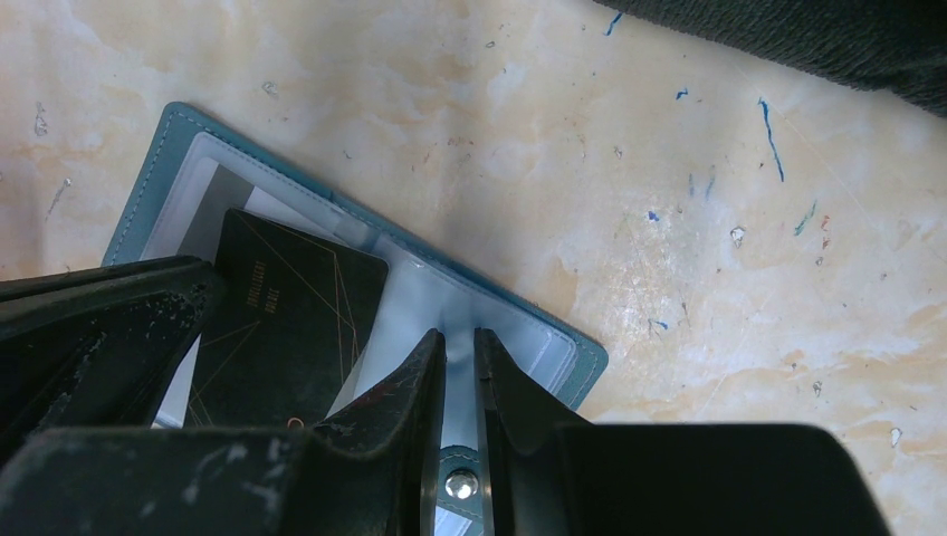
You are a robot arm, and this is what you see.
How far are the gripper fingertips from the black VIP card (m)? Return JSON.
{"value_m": 0.057}
